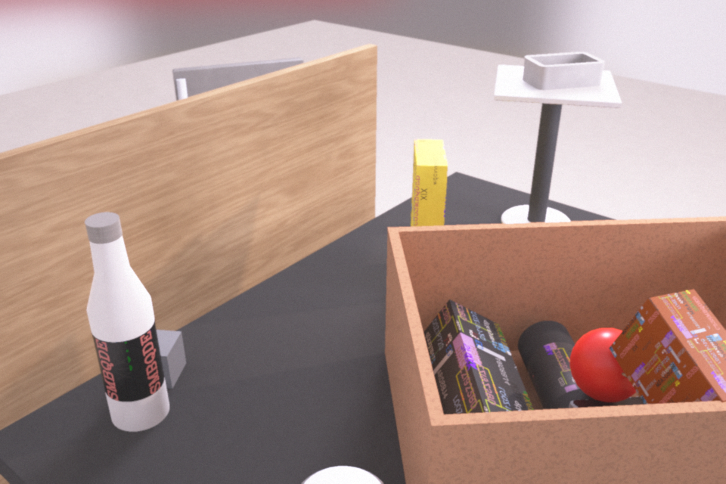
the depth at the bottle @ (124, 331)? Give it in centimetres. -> 66.8cm.
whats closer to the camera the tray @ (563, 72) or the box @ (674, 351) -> The box.
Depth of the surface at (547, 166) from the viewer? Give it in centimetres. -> 106.8cm.
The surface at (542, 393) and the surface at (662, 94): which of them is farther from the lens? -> The surface at (662, 94).
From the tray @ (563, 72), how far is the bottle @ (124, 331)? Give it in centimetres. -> 67.4cm.
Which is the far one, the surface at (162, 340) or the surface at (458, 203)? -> The surface at (458, 203).
